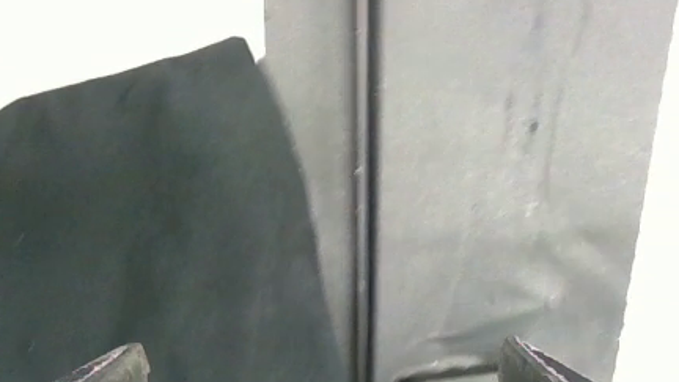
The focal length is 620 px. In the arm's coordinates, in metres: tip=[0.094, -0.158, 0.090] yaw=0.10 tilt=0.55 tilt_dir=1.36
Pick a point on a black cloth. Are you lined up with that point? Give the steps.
Black cloth: at (126, 208)
Spot straight below the gripper: (280, 255)
Offset right in the picture ≈ -0.051 m
Offset up in the picture ≈ 0.021 m
Picture right, in the arm's axes = (cos(yaw), sin(yaw)) = (cos(0.10), sin(0.10)) = (0.995, 0.100)
Picture up, in the arm's axes = (-sin(yaw), cos(yaw)) = (-0.100, 0.995)
Move = offset right × picture right + offset up × picture up = -0.051 × (0.995, 0.100) + 0.021 × (-0.100, 0.995) = (-0.053, 0.016) m
New position = tip + move = (0.094, -0.158) + (-0.053, 0.016) = (0.041, -0.142) m
Distance to move = √((-0.053)² + 0.016²) = 0.055 m
Lined up (within 0.02 m)? 0.055 ≥ 0.02, so no
